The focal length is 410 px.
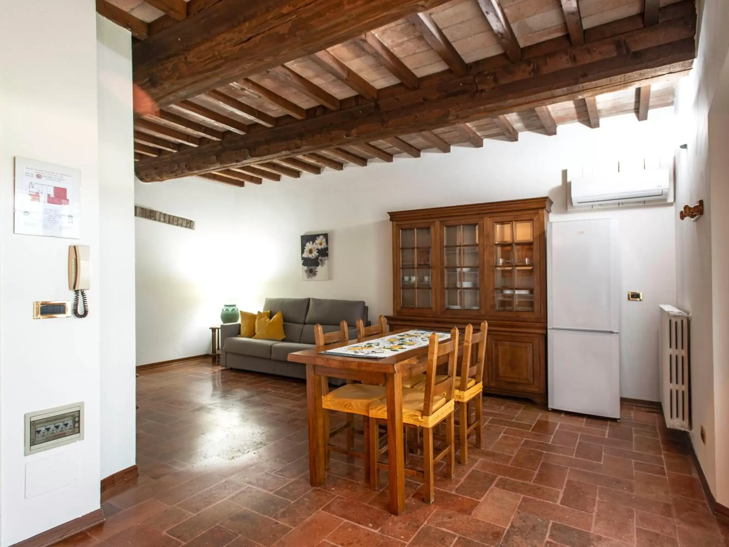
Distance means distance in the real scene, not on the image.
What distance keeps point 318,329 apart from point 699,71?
9.49ft

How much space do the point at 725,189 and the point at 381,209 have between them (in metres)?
3.87

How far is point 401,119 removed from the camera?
3.59 meters

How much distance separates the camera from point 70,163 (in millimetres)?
2163

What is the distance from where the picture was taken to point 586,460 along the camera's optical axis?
110 inches

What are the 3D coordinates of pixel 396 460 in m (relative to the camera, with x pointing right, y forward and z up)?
(0.18, 2.23, -1.03)

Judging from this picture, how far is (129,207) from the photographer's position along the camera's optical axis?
2.73m

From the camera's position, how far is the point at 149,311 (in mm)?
5958

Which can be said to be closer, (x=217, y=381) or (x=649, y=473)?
(x=649, y=473)

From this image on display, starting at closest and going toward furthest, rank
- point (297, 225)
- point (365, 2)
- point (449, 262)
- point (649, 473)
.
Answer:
1. point (365, 2)
2. point (649, 473)
3. point (449, 262)
4. point (297, 225)

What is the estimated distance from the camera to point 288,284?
6.57m

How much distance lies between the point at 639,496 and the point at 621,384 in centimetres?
195

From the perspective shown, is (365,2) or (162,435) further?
(162,435)

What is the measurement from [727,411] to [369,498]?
1.99 meters

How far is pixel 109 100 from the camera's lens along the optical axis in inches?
103

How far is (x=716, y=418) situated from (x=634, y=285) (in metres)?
2.14

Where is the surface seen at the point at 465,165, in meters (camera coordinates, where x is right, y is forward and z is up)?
(1.22, 4.88, 1.30)

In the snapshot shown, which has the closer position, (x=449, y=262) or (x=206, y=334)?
(x=449, y=262)

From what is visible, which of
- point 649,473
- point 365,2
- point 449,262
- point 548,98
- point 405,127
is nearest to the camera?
point 365,2

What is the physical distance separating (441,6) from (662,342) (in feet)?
9.75

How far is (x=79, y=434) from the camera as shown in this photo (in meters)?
2.17

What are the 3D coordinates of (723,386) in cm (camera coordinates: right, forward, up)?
(190, 209, -60)

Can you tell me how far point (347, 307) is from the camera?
218 inches
